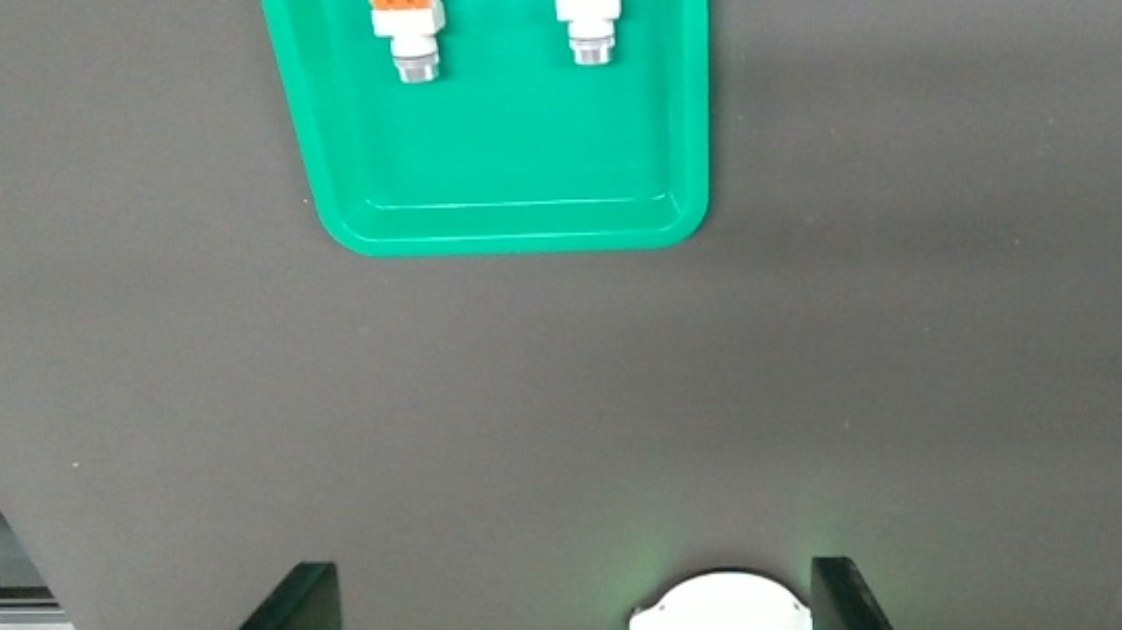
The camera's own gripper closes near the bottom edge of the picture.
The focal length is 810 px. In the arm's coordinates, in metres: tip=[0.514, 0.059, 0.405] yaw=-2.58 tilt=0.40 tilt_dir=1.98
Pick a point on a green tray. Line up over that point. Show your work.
Green tray: at (524, 152)
Spot straight below the gripper: (650, 109)
Gap right in the picture ~ -0.085 m
Gap up in the picture ~ -0.029 m
Picture right, in the arm's axes = (cos(yaw), sin(yaw)) = (cos(-2.58), sin(-2.58)) = (-0.846, -0.533)
Picture up, in the arm's axes = (-sin(yaw), cos(yaw)) = (0.533, -0.846)
Move = gap right * picture right + gap up * picture up = -0.085 * (-0.846, -0.533) + (-0.029) * (0.533, -0.846) = (0.056, 0.070) m
New position = tip + move = (0.514, 0.059) + (0.056, 0.070) = (0.570, 0.129) m
Length of the move = sqrt(0.056**2 + 0.070**2) = 0.090 m
Lined up before moving (within 0.02 m)? 0.090 >= 0.02, so no
